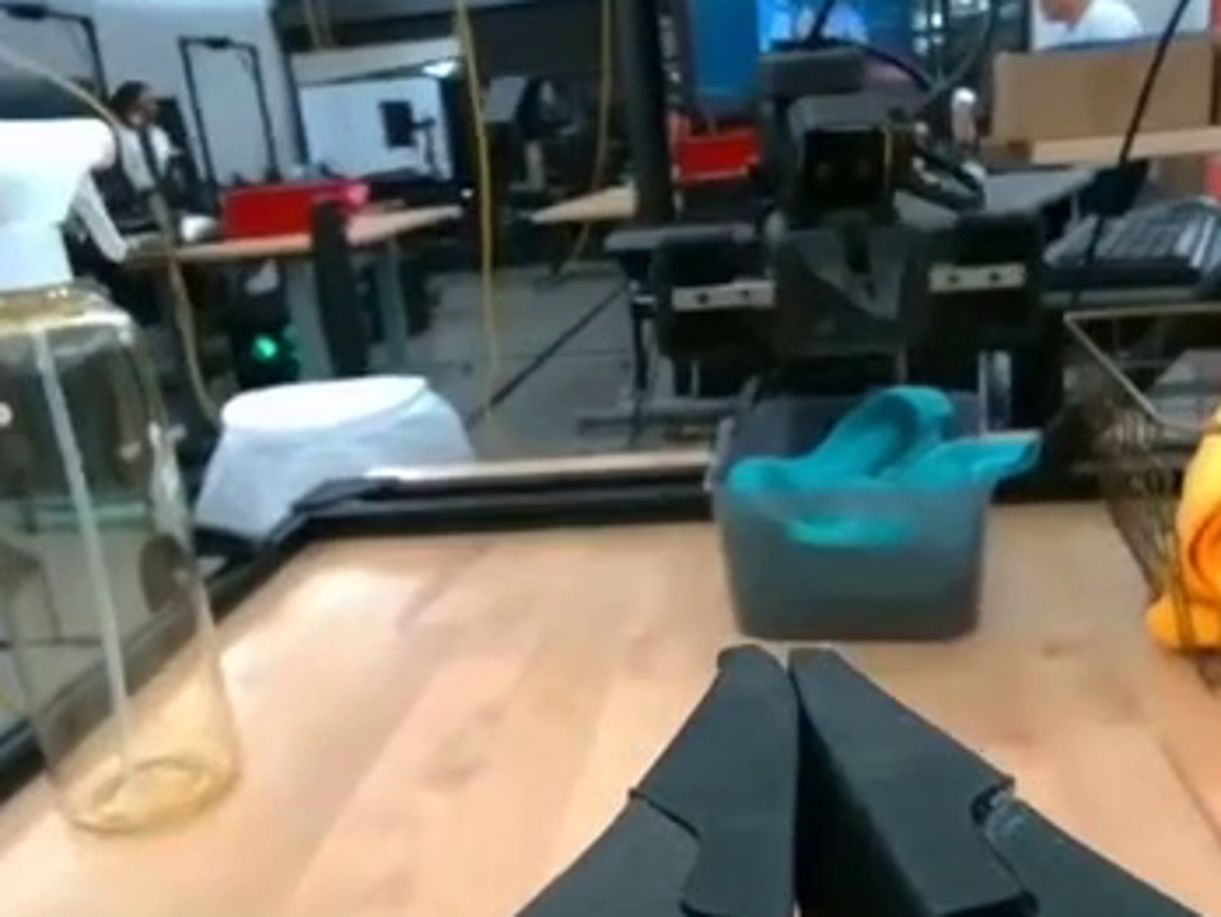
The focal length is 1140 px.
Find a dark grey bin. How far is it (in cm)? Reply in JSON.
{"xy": [816, 589], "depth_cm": 56.0}
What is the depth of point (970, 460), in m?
0.587
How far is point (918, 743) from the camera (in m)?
0.084
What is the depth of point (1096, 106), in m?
2.320
